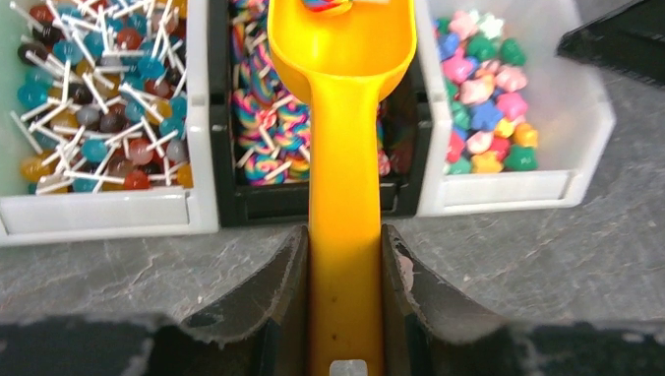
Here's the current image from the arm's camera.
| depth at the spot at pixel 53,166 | 25.5cm. |
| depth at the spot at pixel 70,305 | 25.1cm. |
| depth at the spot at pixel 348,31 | 17.8cm. |
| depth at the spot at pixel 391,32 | 17.1cm. |
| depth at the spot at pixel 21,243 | 23.3cm. |
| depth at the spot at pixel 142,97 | 26.1cm. |
